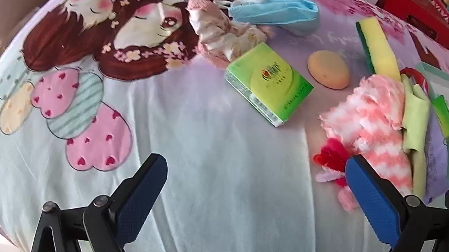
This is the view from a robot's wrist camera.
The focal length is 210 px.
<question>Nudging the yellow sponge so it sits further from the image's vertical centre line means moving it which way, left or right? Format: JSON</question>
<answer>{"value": "right"}</answer>
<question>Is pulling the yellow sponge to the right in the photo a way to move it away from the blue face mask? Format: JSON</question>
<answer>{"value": "yes"}</answer>
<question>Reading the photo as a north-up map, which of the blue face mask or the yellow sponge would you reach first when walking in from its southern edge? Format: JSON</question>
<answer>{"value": "the yellow sponge"}</answer>
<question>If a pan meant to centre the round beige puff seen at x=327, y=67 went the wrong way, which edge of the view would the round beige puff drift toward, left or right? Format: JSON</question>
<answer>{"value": "right"}</answer>
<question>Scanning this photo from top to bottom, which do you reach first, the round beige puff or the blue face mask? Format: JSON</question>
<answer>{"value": "the blue face mask"}</answer>
